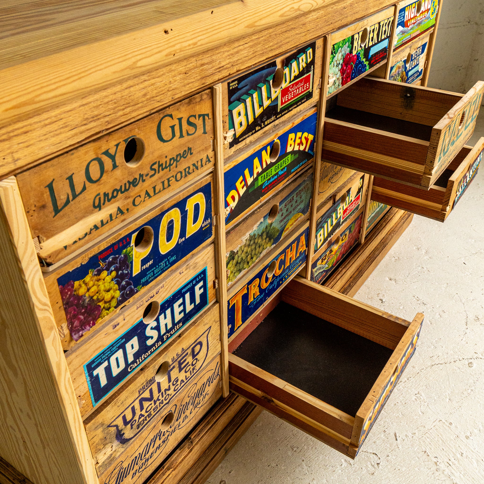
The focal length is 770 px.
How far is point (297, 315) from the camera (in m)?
1.744
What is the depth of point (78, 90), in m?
0.991
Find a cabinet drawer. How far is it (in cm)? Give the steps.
Pixel: (116, 176)
Edge pixels: (31, 227), (212, 118)
Apparent size = sqrt((212 - 31)^2 + (227 - 118)^2) = 211 px
True size: about 29.8 cm
Depth = focal length * true size / apparent size = 770 * 29.8 / 211 = 108.7 cm
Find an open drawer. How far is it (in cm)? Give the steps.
Pixel: (323, 362)
Edge pixels: (229, 365), (409, 359)
Apparent size = sqrt((409 - 229)^2 + (365 - 359)^2) = 180 px
True size: about 37.5 cm
Depth = focal length * true size / apparent size = 770 * 37.5 / 180 = 160.4 cm
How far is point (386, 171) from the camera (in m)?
1.544
